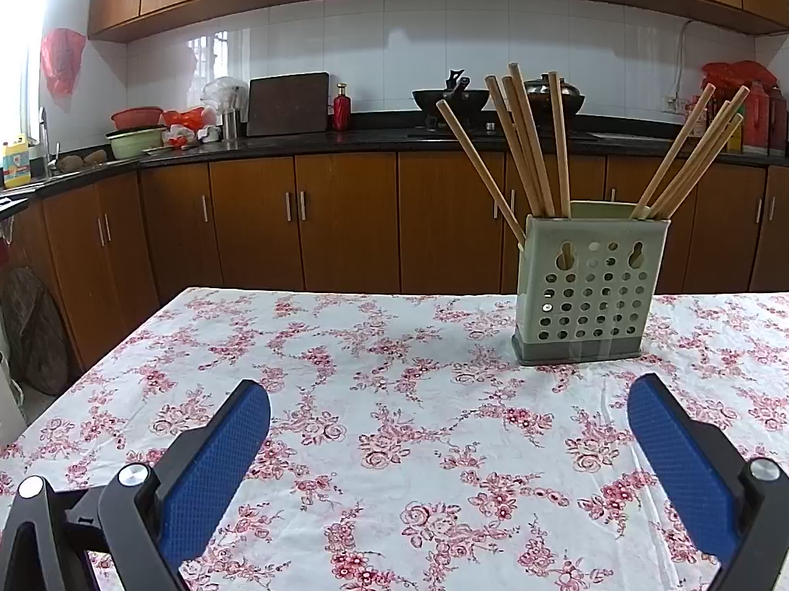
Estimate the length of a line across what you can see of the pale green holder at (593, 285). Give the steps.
Actual span ≈ 15.4 cm
Edge pixels: (584, 361), (597, 201)
Span in pixels = √((597 − 584)² + (361 − 201)²) = 161 px
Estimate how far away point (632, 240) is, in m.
0.355
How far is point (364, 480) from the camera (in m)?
0.253
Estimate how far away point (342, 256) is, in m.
1.592
